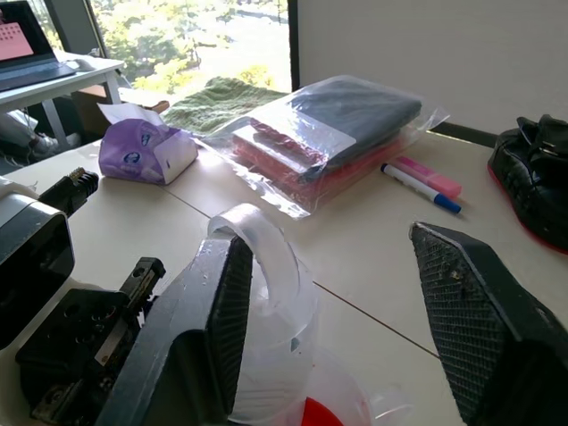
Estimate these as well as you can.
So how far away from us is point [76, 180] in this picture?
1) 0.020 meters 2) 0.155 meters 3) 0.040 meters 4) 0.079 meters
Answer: 2) 0.155 meters
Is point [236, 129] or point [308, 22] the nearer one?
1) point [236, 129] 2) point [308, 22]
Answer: 1) point [236, 129]
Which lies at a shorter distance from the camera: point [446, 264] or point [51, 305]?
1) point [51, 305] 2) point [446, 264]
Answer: 2) point [446, 264]
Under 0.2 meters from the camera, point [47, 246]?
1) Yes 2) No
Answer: 1) Yes
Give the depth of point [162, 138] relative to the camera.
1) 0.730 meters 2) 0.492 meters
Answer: 2) 0.492 meters
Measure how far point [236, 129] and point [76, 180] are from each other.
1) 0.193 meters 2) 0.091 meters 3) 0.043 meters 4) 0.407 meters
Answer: 4) 0.407 meters
